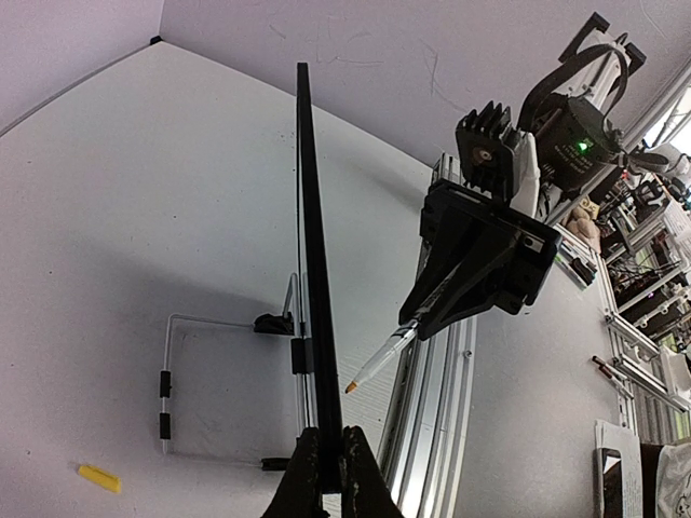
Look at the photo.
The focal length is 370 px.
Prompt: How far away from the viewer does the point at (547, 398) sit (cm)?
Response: 49.7

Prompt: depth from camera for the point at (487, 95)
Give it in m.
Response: 0.662

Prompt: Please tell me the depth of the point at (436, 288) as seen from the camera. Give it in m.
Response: 0.214

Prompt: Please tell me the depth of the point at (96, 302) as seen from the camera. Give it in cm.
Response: 34.7

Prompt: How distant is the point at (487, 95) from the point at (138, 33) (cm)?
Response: 79.0

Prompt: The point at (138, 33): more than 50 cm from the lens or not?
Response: yes

